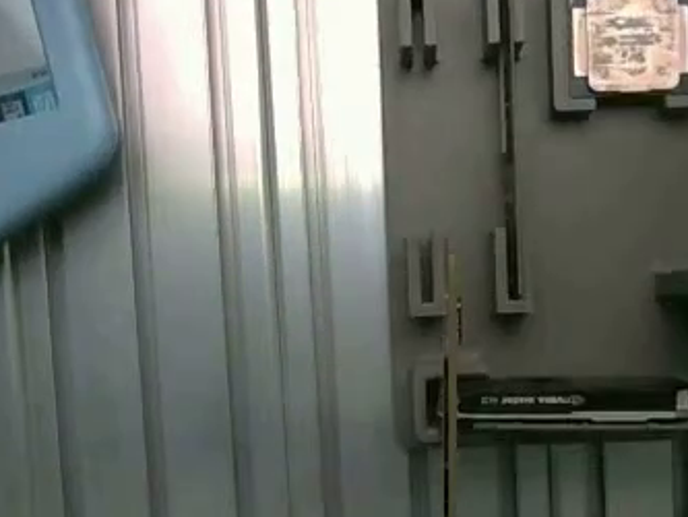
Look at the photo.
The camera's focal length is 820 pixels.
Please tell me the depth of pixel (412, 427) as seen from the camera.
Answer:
35.6 cm
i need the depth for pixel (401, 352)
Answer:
35.5 cm
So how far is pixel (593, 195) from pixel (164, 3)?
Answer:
20.8 cm
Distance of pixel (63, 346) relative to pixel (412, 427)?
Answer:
16.1 cm
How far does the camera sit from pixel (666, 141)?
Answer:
35.0 cm
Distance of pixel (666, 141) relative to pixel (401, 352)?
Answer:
14.7 cm
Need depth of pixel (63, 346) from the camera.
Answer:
37.4 cm
